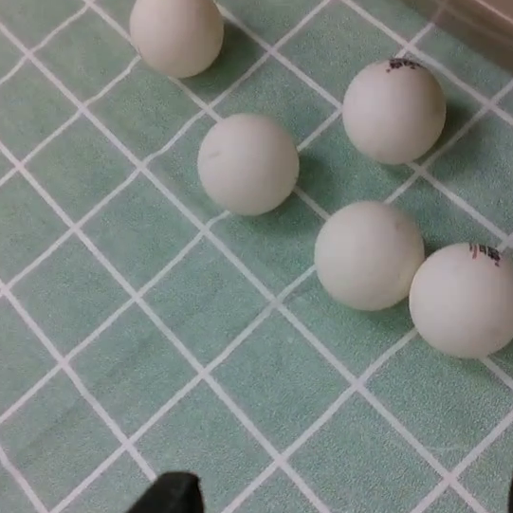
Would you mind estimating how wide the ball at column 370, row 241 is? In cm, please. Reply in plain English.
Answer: The physical width of the ball at column 370, row 241 comes out to 3.7 cm.
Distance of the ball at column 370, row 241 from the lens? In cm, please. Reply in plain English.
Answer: The camera is separated from the ball at column 370, row 241 by 29.9 cm.
